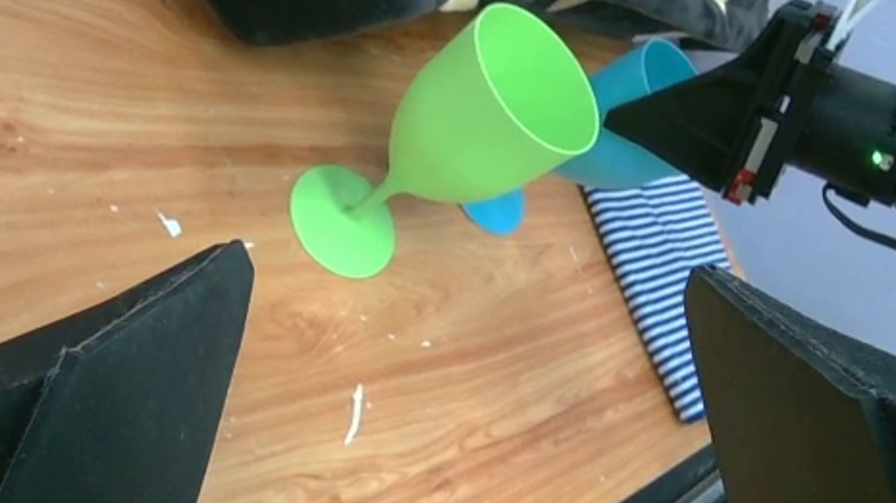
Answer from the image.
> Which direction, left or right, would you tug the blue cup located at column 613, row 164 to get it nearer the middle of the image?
left
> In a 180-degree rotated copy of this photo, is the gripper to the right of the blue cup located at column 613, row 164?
yes
